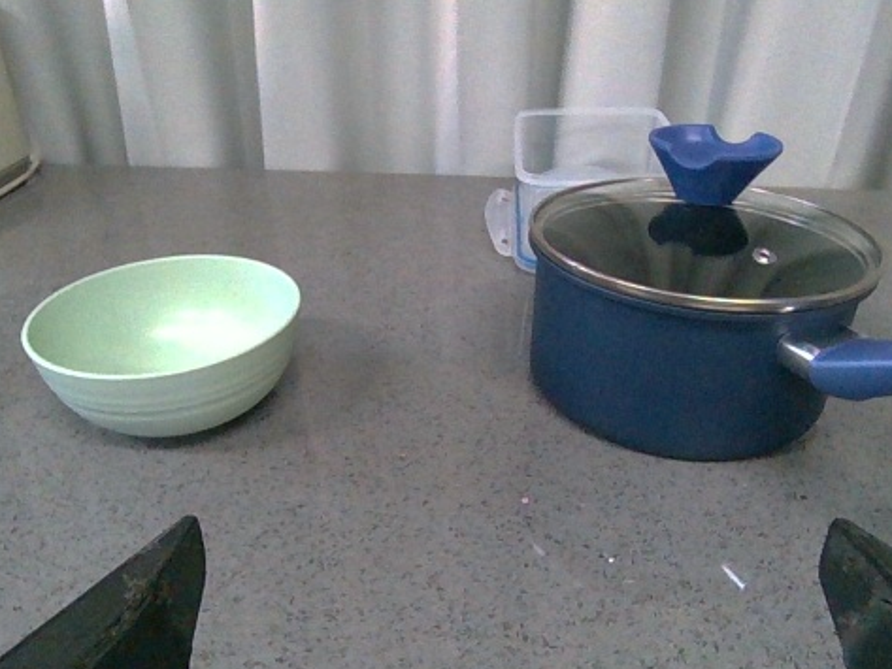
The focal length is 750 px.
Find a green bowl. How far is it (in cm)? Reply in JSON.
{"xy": [166, 342], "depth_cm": 44.2}
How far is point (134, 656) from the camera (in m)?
0.080
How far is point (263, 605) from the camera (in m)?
0.292
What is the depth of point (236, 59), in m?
0.782
